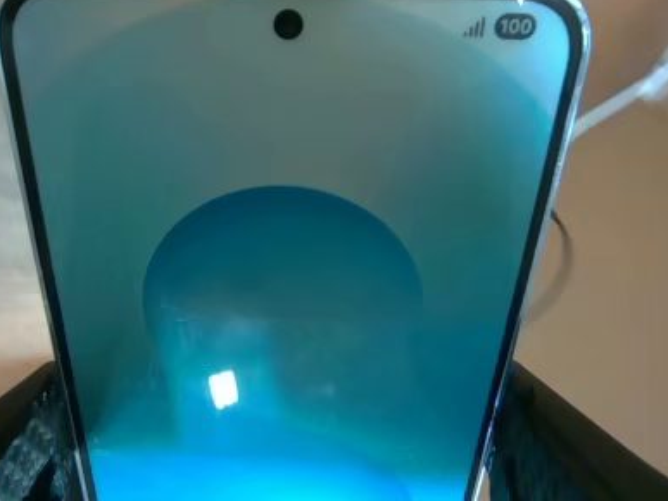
**What left-right and up-down translation of the end effector aligns it with the phone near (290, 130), leaving depth alone? Answer in a sentence.**
Shift 0.2 centimeters right and 4.8 centimeters up.

